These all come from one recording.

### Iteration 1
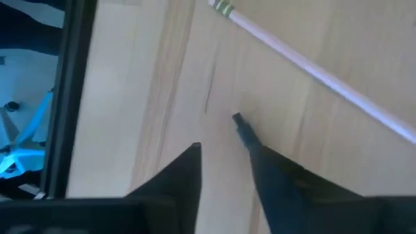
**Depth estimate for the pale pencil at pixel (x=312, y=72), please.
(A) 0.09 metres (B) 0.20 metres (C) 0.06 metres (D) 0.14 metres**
(D)

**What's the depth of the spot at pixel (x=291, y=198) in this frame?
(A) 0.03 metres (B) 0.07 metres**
(B)

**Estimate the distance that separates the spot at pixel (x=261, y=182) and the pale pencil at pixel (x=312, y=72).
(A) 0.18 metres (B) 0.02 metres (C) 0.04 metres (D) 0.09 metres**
(D)

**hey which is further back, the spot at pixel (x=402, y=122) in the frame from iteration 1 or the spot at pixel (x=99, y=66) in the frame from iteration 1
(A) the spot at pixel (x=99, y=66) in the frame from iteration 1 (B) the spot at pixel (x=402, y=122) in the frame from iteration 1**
(A)

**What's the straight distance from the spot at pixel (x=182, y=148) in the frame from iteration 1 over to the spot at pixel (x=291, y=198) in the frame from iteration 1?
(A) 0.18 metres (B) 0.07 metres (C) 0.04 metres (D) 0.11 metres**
(D)


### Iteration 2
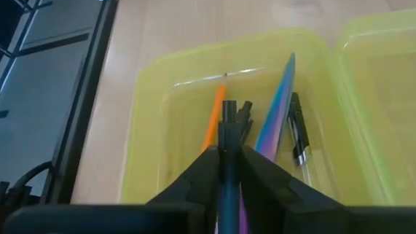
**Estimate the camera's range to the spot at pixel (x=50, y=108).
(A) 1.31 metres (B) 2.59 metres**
(A)

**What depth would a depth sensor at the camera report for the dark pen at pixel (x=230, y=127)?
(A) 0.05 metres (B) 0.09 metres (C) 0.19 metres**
(B)

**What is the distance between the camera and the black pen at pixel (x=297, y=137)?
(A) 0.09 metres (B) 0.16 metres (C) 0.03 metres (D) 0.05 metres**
(B)

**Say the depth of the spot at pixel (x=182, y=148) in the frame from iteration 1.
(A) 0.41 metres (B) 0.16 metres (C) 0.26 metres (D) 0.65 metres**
(B)

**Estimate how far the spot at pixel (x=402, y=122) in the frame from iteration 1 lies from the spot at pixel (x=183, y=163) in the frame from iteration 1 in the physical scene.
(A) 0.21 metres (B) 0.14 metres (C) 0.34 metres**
(B)

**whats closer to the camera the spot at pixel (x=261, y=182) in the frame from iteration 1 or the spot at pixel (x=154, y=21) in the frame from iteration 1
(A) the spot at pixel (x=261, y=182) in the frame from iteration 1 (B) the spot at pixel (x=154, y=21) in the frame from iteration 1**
(A)

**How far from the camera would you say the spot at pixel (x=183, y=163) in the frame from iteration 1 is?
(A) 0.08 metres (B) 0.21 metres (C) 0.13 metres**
(A)

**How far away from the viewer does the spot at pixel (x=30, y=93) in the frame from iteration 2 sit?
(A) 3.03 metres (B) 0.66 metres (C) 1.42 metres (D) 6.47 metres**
(C)

